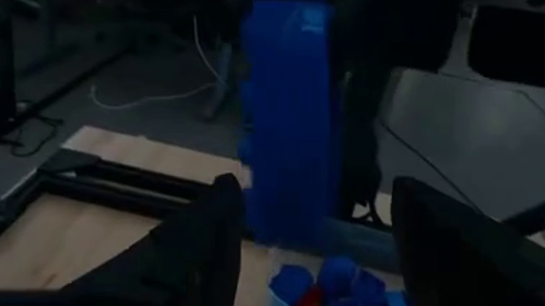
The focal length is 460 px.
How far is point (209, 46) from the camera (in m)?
3.612
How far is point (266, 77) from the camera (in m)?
0.110
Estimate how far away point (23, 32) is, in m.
3.338
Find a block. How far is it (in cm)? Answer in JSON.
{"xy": [292, 282], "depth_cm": 46.7}
